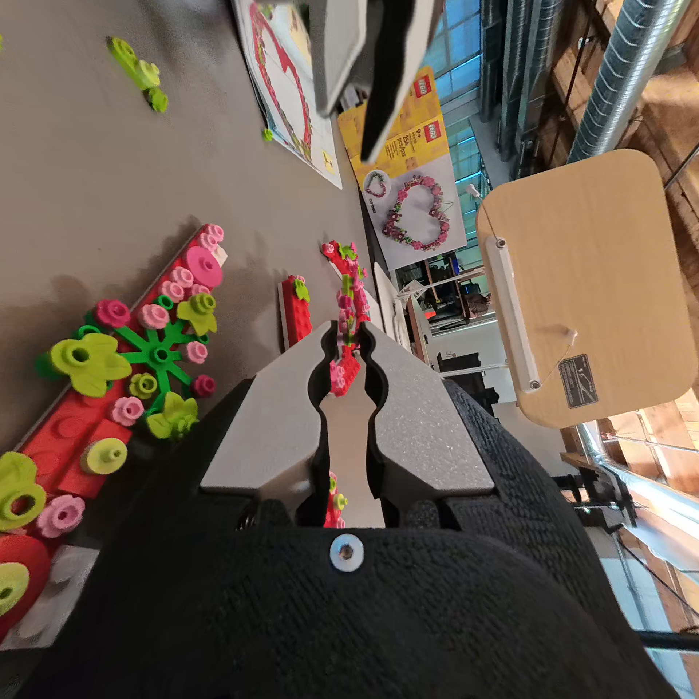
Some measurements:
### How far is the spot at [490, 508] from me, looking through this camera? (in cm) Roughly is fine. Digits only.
6

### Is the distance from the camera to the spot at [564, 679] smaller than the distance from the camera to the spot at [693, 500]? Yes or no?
Yes

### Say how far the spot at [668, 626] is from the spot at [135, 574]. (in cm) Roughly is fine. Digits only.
735

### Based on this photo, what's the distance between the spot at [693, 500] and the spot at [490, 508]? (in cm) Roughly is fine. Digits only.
499

